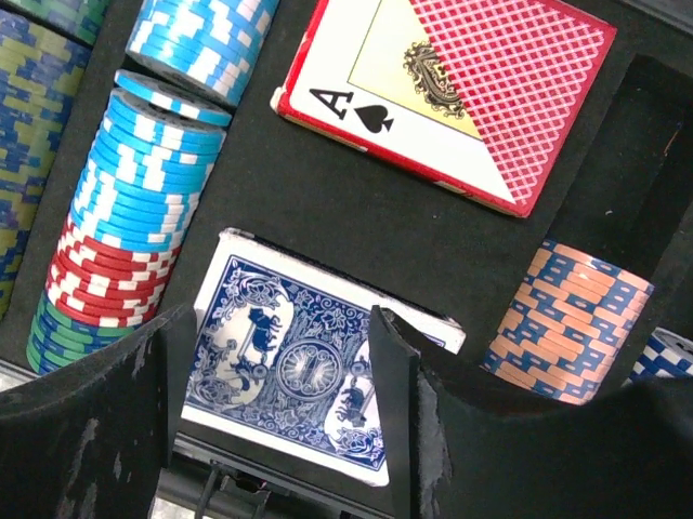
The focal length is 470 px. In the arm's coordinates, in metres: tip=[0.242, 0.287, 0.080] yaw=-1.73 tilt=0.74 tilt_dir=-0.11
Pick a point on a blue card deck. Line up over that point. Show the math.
Blue card deck: pixel (280, 389)
Where the gripper would land: (285, 307)
Offset right in the image ≈ -0.001 m
Offset up in the image ≈ -0.030 m
Image right, in the arm's axes = (cos(yaw), sin(yaw)) = (cos(-1.73), sin(-1.73)) = (-0.159, -0.987)
Image up, in the arm's axes = (-sin(yaw), cos(yaw)) = (0.987, -0.159)
Move = offset right × image right + offset up × image up = -0.001 × (-0.159, -0.987) + (-0.030) × (0.987, -0.159) = (-0.029, 0.006) m
Goal = tip + move = (0.242, 0.287) + (-0.029, 0.006) = (0.213, 0.293) m
Distance to move = √((-0.029)² + 0.006²) = 0.030 m
Already lined up (within 0.02 m)? 0.030 ≥ 0.02, so no
